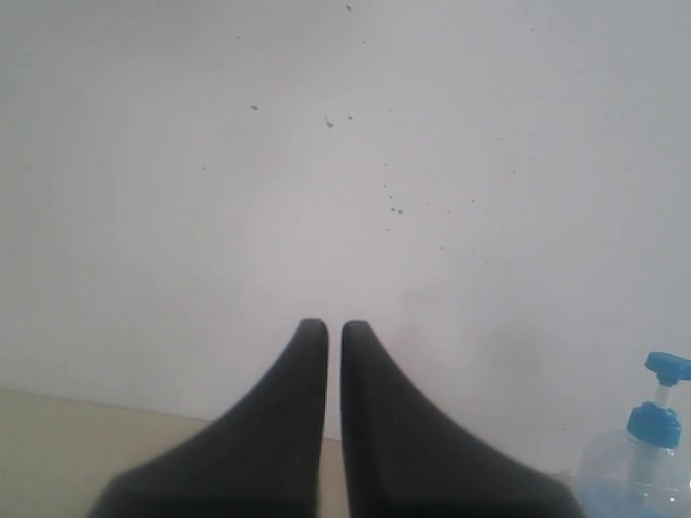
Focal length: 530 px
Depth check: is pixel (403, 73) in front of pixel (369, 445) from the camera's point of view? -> No
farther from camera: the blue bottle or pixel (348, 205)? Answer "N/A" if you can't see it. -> Pixel (348, 205), it's more distant.
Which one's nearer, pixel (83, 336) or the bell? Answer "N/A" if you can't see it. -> N/A
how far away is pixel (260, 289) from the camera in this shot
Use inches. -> That's 22.0 in.
